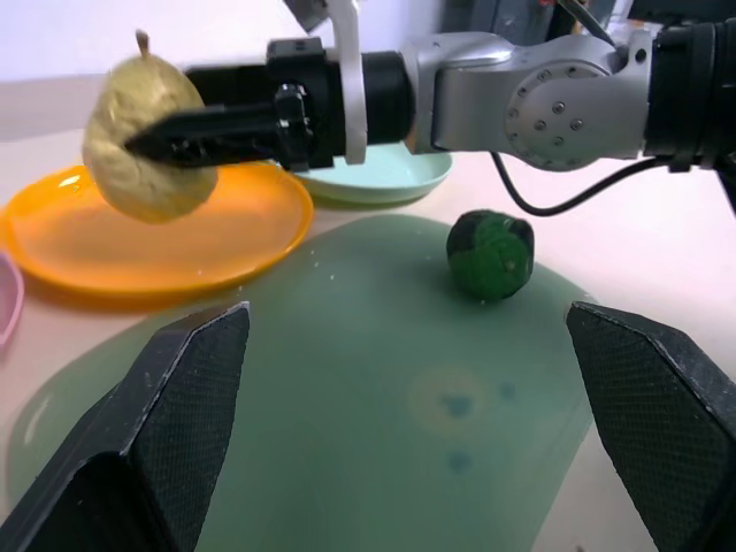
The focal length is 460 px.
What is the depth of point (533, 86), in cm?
20.5
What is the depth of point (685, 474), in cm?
6.4
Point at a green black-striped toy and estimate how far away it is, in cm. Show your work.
Pixel: (492, 252)
Endpoints: (489, 209), (489, 301)
Size in the image = 301 − 209 = 92 px
Real size ≈ 5.7 cm
Depth = focal length × real size / size in the image = 460 × 5.7 / 92 = 28.5 cm
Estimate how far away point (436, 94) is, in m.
0.223
